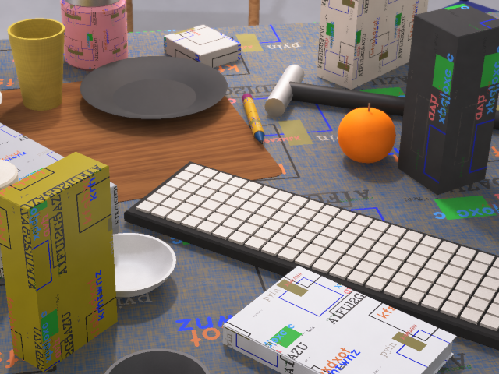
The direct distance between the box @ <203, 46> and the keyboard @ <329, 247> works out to 0.507 m.
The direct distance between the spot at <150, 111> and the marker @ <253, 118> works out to 0.135 m.
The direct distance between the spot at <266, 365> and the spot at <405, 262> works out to 0.196 m.
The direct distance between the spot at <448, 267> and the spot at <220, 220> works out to 0.239 m.
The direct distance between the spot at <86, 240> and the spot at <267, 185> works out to 0.314 m.
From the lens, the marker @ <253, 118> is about 1.281 m away.
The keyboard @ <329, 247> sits 1.031 m from the camera.
